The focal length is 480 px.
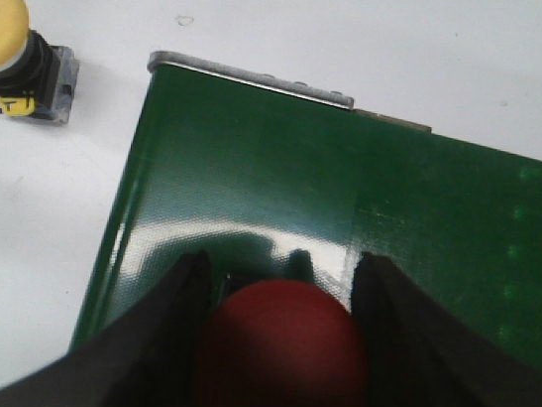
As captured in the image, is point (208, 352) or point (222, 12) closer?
point (208, 352)

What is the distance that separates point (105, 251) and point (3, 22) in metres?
0.090

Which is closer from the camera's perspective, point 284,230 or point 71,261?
point 284,230

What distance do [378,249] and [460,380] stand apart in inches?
4.34

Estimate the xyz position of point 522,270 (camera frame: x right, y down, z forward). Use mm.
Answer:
(94, 25, 183)

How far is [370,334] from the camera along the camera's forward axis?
0.372ft

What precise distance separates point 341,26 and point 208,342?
208mm

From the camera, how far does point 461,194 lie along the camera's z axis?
185 millimetres

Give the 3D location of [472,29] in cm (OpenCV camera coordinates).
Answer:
(11.4, -9.9, 27.0)

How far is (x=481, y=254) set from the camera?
0.599 ft

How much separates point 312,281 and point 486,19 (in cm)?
19.6

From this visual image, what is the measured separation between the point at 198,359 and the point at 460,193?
122mm

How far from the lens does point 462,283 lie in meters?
0.181

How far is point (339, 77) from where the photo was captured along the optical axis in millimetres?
261

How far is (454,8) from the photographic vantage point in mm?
271

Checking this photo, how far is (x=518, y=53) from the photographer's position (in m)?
0.271

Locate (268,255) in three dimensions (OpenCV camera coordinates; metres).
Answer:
(-0.001, 0.019, 0.177)

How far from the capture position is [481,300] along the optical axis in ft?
0.592

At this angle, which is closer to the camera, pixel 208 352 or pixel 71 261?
pixel 208 352

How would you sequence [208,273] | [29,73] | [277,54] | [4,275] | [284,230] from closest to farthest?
1. [208,273]
2. [284,230]
3. [29,73]
4. [4,275]
5. [277,54]

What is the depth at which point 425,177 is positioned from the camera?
0.185 m

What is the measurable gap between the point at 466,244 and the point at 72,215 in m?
0.179

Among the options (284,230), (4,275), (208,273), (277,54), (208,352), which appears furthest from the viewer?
(277,54)
